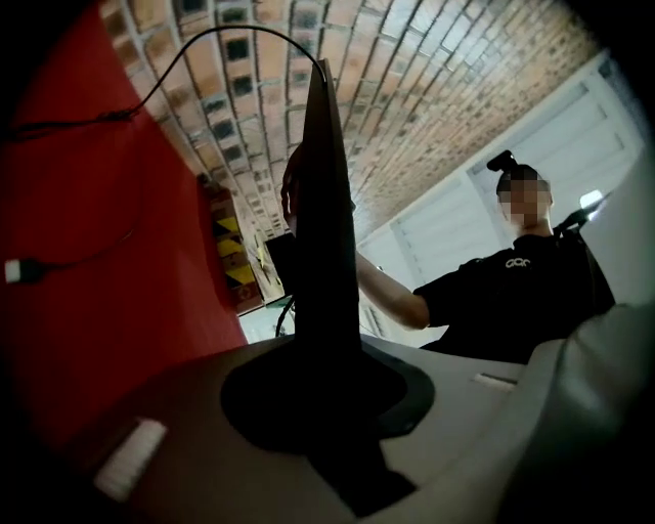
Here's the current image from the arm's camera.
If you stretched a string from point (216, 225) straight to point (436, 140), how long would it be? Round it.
Just about 1.02 m.
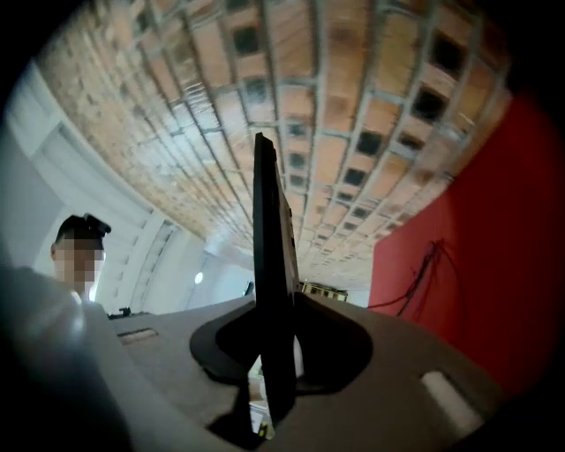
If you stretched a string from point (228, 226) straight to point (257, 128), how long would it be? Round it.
Just about 0.69 m.
